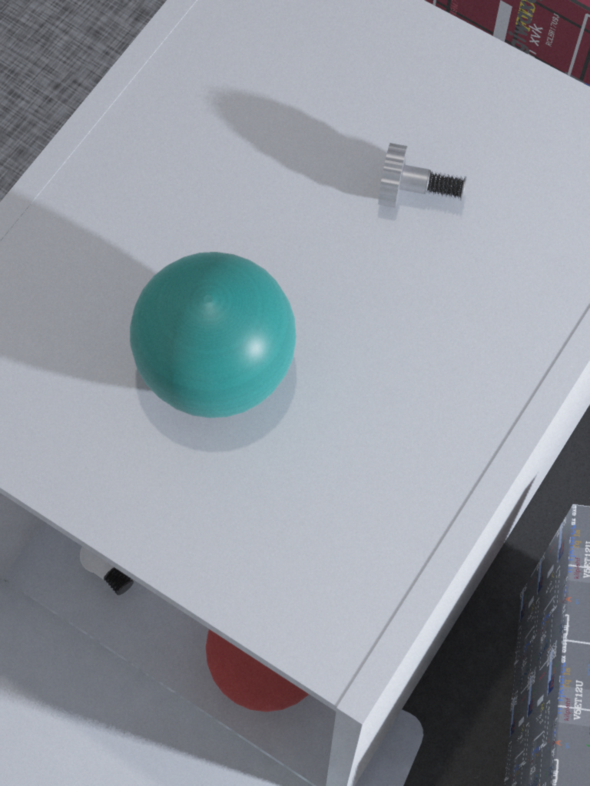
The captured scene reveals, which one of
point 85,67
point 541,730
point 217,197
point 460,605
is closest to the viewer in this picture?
point 217,197

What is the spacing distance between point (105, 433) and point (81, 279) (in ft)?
0.251

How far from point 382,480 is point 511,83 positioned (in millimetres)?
214

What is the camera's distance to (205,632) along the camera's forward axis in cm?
90.6

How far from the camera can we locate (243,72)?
699 millimetres

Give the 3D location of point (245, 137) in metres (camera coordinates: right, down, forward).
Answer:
(-0.024, -0.122, 0.685)

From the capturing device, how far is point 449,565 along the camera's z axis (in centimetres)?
60.6

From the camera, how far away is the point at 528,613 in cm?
87.0

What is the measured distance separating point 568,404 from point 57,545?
381 mm

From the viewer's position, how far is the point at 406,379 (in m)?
0.638

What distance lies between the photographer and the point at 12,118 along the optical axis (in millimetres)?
1923

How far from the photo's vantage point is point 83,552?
2.972 feet

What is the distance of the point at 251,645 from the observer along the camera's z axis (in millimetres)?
594

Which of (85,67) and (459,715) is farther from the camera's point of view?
(85,67)

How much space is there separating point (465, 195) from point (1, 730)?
46.1cm

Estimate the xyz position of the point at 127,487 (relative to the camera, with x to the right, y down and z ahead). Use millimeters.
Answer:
(-72, 41, 620)

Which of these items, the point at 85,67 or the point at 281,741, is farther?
the point at 85,67

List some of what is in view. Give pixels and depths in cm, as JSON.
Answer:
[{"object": "bolt", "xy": [413, 179], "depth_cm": 65.4}]
